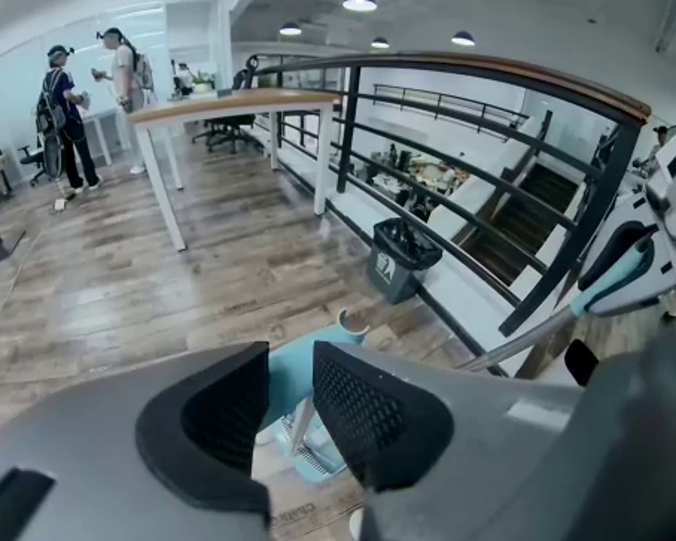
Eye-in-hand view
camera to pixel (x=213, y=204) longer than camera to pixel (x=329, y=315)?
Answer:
yep
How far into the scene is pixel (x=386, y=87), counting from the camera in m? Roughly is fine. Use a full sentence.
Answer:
Measured from the camera, pixel (x=386, y=87) is 5.9 meters away.
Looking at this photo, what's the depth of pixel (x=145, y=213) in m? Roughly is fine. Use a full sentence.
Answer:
The depth of pixel (x=145, y=213) is 1.2 meters.
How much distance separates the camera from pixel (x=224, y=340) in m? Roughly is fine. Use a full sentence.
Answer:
Looking through the camera, pixel (x=224, y=340) is about 0.8 meters away.
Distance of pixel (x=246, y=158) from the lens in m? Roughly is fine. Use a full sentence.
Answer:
The distance between the camera and pixel (x=246, y=158) comes out to 2.1 meters.
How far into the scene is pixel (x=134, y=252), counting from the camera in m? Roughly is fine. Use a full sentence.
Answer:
Pixel (x=134, y=252) appears at a camera distance of 1.0 meters.
